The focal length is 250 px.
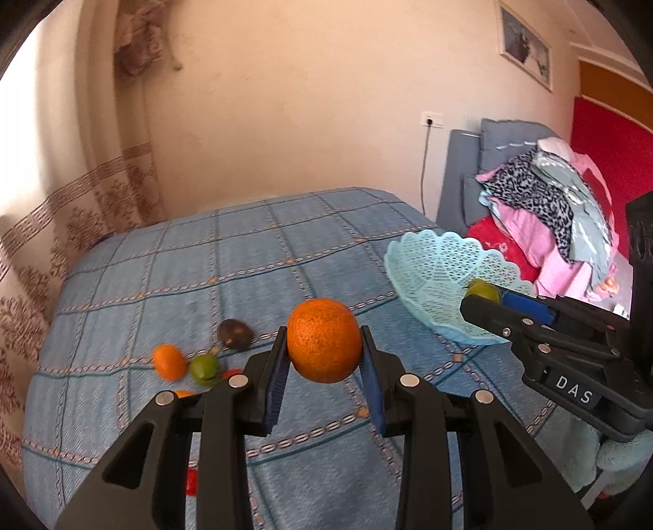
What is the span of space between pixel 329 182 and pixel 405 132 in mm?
547

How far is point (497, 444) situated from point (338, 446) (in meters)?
0.18

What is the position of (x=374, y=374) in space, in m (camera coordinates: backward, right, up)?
(-0.085, 0.019, -0.039)

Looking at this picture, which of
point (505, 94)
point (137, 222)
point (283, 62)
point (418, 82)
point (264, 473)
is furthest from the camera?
point (505, 94)

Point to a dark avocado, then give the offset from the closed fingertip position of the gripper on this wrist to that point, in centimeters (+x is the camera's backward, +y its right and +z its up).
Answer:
(235, 334), offset (-12.8, -9.7, -3.7)

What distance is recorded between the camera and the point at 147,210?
3.148 feet

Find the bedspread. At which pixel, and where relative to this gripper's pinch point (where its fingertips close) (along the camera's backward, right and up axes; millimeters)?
(245, 253), offset (-283, -133, 62)

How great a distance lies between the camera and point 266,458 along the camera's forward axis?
0.17 m

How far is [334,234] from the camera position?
18.03 inches

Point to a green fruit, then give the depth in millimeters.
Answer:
(203, 368), 216 millimeters

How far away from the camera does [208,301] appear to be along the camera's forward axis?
0.33m

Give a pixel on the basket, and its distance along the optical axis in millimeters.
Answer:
(433,273), 351 millimeters

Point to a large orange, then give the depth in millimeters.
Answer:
(323,339), 96 millimeters

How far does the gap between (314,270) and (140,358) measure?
0.907ft

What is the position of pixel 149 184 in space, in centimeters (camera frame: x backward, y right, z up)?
(-90.8, -80.5, 39.1)

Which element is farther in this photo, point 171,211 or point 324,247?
point 171,211

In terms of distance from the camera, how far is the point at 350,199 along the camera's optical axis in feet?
1.90

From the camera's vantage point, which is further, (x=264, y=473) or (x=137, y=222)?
(x=137, y=222)

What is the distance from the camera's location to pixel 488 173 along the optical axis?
4.107ft

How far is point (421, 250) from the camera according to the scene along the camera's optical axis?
354mm

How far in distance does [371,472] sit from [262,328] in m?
0.20

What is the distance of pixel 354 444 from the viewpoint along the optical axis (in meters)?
0.18
